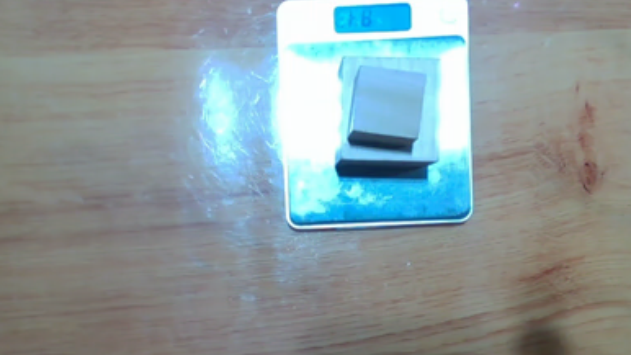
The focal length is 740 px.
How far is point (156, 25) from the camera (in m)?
0.42
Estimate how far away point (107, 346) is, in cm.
42.7
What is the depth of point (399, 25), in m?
0.41
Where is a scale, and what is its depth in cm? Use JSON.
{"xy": [412, 25], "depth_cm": 41.1}
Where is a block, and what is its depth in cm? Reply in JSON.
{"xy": [386, 89], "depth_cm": 33.1}
